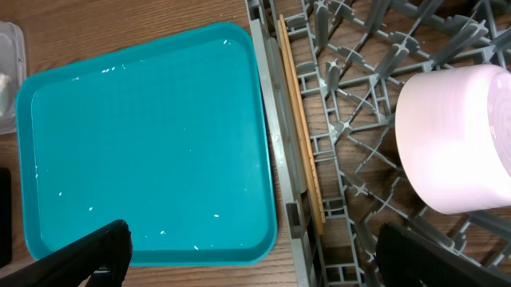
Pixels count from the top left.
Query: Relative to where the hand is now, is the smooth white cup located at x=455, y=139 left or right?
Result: Right.
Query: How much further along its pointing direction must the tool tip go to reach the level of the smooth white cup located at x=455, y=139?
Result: 8.4 cm.
